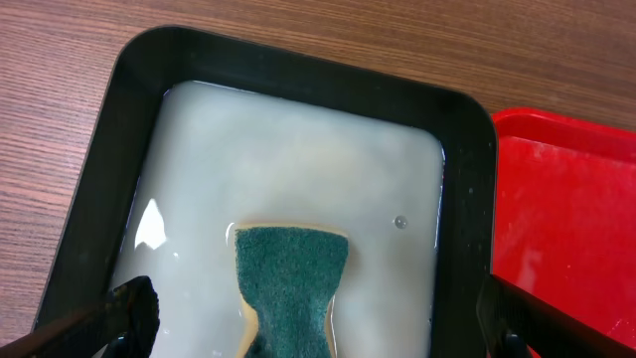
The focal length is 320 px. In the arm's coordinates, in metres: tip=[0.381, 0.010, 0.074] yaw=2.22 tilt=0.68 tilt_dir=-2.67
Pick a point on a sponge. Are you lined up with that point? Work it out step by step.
Sponge: pixel (290, 257)
Where the gripper would land if lowered straight down: (297, 275)
Offset right in the picture ~ -0.003 m
Offset up in the picture ~ 0.009 m
Picture right, in the arm's axes = (cos(yaw), sin(yaw)) = (cos(2.22), sin(2.22)) = (-0.605, 0.797)
Picture up, in the arm's axes = (-sin(yaw), cos(yaw)) = (-0.797, -0.605)
Move = offset right * picture right + offset up * picture up = -0.003 * (-0.605, 0.797) + 0.009 * (-0.797, -0.605) = (-0.005, -0.008) m
New position = tip + move = (0.381, 0.010) + (-0.005, -0.008) = (0.376, 0.002) m
Length of the move = sqrt((-0.005)**2 + (-0.008)**2) = 0.009 m
Lined up (within 0.02 m)? 0.009 < 0.02, so yes
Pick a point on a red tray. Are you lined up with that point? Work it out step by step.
Red tray: pixel (563, 257)
Where the gripper would land if lowered straight down: (297, 275)
Offset right in the picture ~ 0.169 m
Offset up in the picture ~ 0.008 m
Picture right, in the arm's axes = (cos(yaw), sin(yaw)) = (cos(2.22), sin(2.22)) = (-0.605, 0.797)
Picture up, in the arm's axes = (-sin(yaw), cos(yaw)) = (-0.797, -0.605)
Move = offset right * picture right + offset up * picture up = 0.169 * (-0.605, 0.797) + 0.008 * (-0.797, -0.605) = (-0.109, 0.130) m
New position = tip + move = (0.381, 0.010) + (-0.109, 0.130) = (0.272, 0.140) m
Length of the move = sqrt((-0.109)**2 + 0.130**2) = 0.170 m
Lined up (within 0.02 m)? 0.170 >= 0.02, so no
